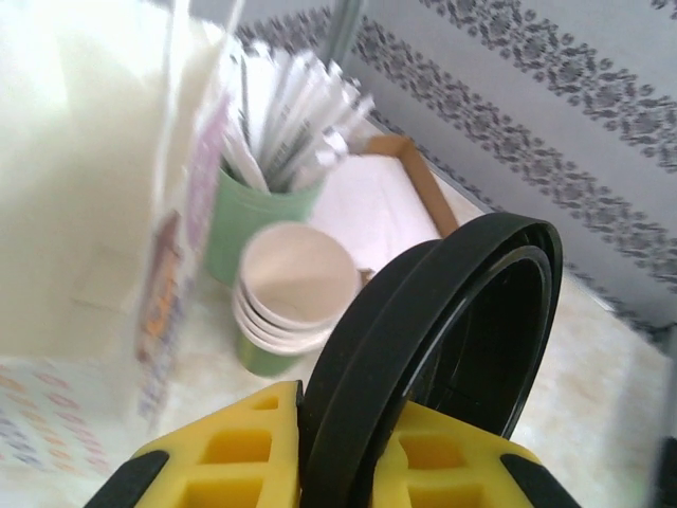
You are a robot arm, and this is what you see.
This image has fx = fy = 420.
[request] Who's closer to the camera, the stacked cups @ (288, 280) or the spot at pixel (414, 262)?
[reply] the spot at pixel (414, 262)
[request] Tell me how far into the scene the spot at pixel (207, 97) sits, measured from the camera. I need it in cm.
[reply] 22.1 centimeters
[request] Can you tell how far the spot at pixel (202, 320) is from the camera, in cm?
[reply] 42.7 centimeters
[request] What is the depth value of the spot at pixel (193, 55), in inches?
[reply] 9.7 inches
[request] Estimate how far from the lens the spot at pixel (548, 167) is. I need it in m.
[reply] 0.647 meters
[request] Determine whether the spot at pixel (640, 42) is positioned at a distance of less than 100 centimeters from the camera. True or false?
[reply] true
